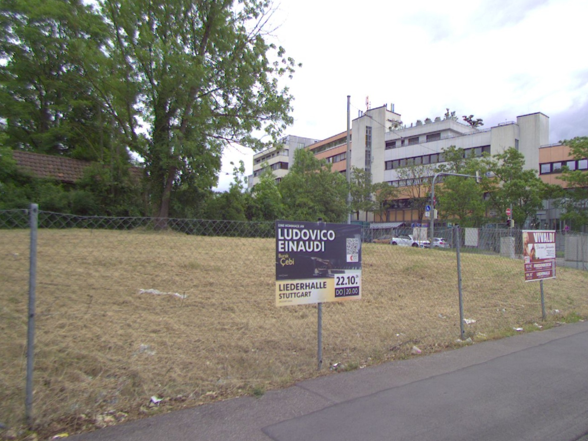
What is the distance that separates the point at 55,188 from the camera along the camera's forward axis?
2116cm

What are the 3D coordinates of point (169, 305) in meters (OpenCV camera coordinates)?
(-1.74, 1.16, 6.48)

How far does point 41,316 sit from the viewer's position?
5.10 m

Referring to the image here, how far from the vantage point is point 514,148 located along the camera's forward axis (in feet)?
189

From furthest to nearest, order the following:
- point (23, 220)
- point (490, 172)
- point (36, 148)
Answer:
point (490, 172)
point (36, 148)
point (23, 220)

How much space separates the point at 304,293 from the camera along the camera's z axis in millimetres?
4738

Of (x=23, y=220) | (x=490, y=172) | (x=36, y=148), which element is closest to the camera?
(x=23, y=220)

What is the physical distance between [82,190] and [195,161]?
8353 mm

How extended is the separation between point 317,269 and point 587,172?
179ft

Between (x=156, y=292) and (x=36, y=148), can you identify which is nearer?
(x=156, y=292)

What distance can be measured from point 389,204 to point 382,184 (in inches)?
142

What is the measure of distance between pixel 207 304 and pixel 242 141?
19424 mm

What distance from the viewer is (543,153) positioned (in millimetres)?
64383

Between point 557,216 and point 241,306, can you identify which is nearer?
point 241,306

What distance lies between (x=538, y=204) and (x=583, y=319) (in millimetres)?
62230

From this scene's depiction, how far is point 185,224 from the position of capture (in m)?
25.7

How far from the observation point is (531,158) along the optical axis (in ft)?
216

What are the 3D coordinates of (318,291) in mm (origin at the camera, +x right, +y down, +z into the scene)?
(273, 738, 4885)

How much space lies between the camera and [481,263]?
13220mm

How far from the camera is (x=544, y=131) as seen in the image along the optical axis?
65.2 meters

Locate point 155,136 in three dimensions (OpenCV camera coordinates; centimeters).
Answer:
(-586, -340, 1991)

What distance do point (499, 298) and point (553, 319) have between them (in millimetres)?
1492

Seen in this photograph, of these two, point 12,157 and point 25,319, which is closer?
point 25,319
